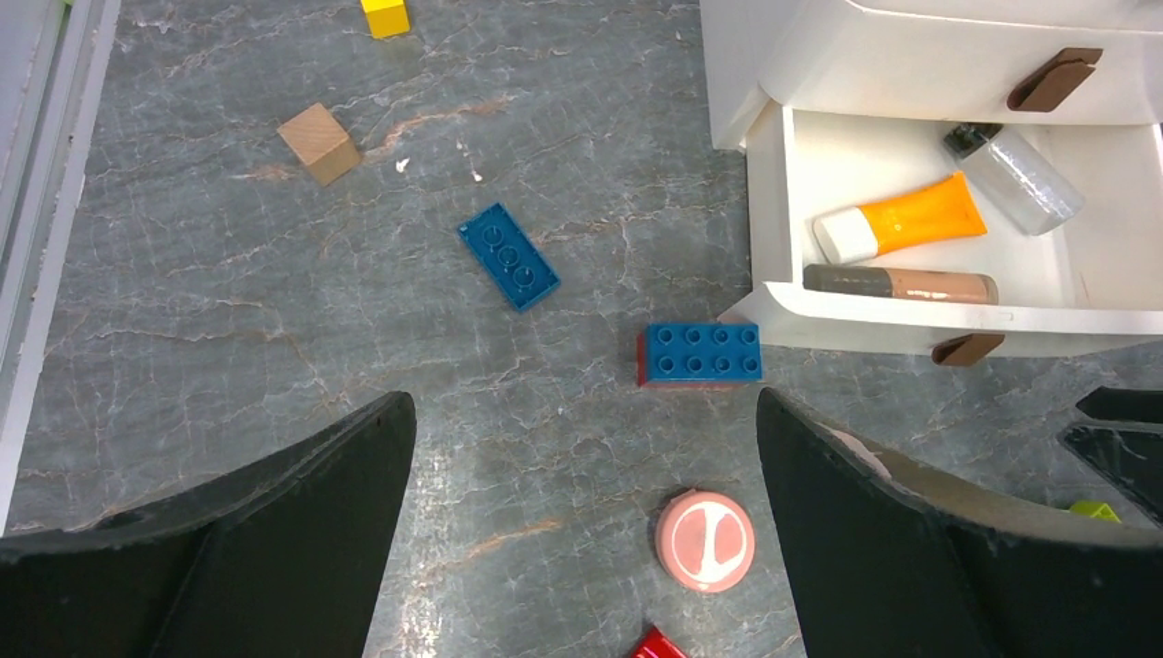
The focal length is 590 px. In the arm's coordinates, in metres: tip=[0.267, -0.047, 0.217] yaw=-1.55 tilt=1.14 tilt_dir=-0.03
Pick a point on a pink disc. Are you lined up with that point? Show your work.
Pink disc: pixel (704, 535)
Going straight down, the gripper lands at: (549, 450)
Offset right in the image ≈ 0.087 m
Offset up in the image ≈ -0.048 m
Image right, in the arm's axes = (cos(yaw), sin(yaw)) = (cos(-1.55), sin(-1.55)) = (0.021, -1.000)
Image up, in the arm's axes = (-sin(yaw), cos(yaw)) = (1.000, 0.021)
Move = offset right × image right + offset up × image up = 0.087 × (0.021, -1.000) + (-0.048) × (1.000, 0.021) = (-0.046, -0.088) m
Goal = tip + move = (0.267, -0.047) + (-0.046, -0.088) = (0.221, -0.135) m
Distance to move = √((-0.046)² + (-0.088)²) = 0.099 m
Lined up (within 0.02 m)? 0.099 ≥ 0.02, so no
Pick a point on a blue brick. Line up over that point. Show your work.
Blue brick: pixel (527, 280)
Going straight down, the gripper lands at: (549, 450)
Offset right in the image ≈ -0.015 m
Offset up in the image ≈ 0.101 m
Image right, in the arm's axes = (cos(yaw), sin(yaw)) = (cos(-1.55), sin(-1.55)) = (0.021, -1.000)
Image up, in the arm's axes = (-sin(yaw), cos(yaw)) = (1.000, 0.021)
Move = offset right × image right + offset up × image up = -0.015 × (0.021, -1.000) + 0.101 × (1.000, 0.021) = (0.101, 0.017) m
Goal = tip + move = (0.267, -0.047) + (0.101, 0.017) = (0.368, -0.030) m
Distance to move = √(0.101² + 0.017²) = 0.102 m
Already lined up (within 0.02 m)? 0.102 ≥ 0.02, so no
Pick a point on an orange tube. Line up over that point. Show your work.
Orange tube: pixel (930, 215)
Going straight down, the gripper lands at: (549, 450)
Offset right in the image ≈ 0.243 m
Offset up in the image ≈ 0.146 m
Image right, in the arm's axes = (cos(yaw), sin(yaw)) = (cos(-1.55), sin(-1.55)) = (0.021, -1.000)
Image up, in the arm's axes = (-sin(yaw), cos(yaw)) = (1.000, 0.021)
Move = offset right × image right + offset up × image up = 0.243 × (0.021, -1.000) + 0.146 × (1.000, 0.021) = (0.151, -0.240) m
Goal = tip + move = (0.267, -0.047) + (0.151, -0.240) = (0.418, -0.287) m
Distance to move = √(0.151² + (-0.240)²) = 0.284 m
Already lined up (within 0.02 m)? 0.284 ≥ 0.02, so no
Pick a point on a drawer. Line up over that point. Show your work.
Drawer: pixel (1075, 274)
Going straight down, the gripper lands at: (549, 450)
Offset right in the image ≈ 0.354 m
Offset up in the image ≈ 0.115 m
Image right, in the arm's axes = (cos(yaw), sin(yaw)) = (cos(-1.55), sin(-1.55)) = (0.021, -1.000)
Image up, in the arm's axes = (-sin(yaw), cos(yaw)) = (1.000, 0.021)
Move = offset right × image right + offset up × image up = 0.354 × (0.021, -1.000) + 0.115 × (1.000, 0.021) = (0.122, -0.352) m
Goal = tip + move = (0.267, -0.047) + (0.122, -0.352) = (0.389, -0.399) m
Distance to move = √(0.122² + (-0.352)²) = 0.373 m
Already lined up (within 0.02 m)? 0.373 ≥ 0.02, so no
